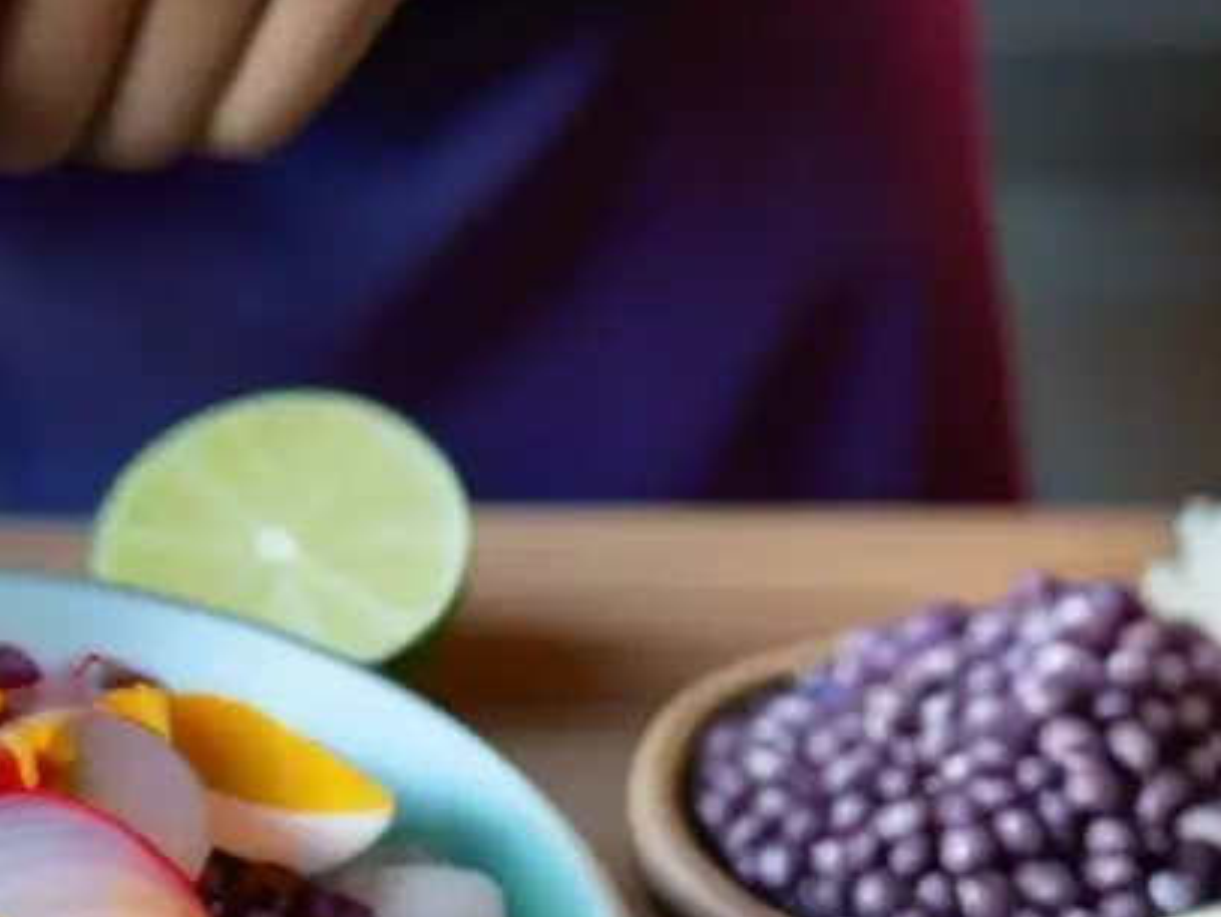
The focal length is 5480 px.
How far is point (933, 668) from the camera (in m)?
0.886
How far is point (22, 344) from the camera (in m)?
1.170
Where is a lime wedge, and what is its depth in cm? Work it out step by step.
Position in the image: (293, 521)
Edges: (109, 497), (470, 542)
Apparent size = √((470 − 109)² + (542 − 497)²) = 364 px
True size ≈ 6.7 cm
Depth = focal length × true size ÷ apparent size = 5480 × 6.7 ÷ 364 = 100.9 cm
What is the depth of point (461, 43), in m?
1.151
